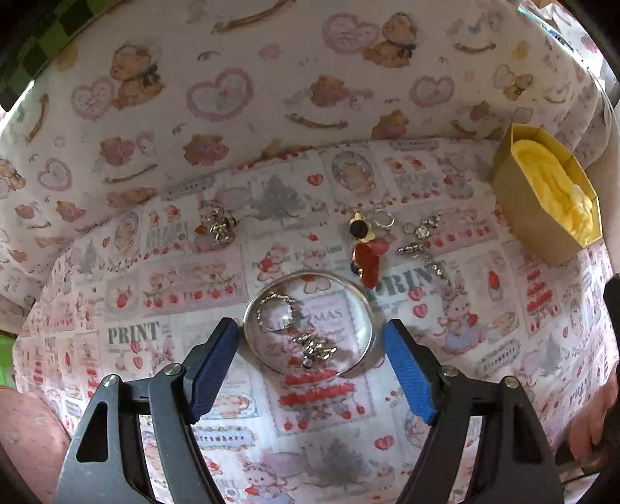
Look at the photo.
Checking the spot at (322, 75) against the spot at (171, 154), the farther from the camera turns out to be the spot at (171, 154).
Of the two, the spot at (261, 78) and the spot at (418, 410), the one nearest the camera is the spot at (418, 410).
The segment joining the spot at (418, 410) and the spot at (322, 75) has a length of 15.8 centimetres.
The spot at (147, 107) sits 8.5 centimetres from the camera.
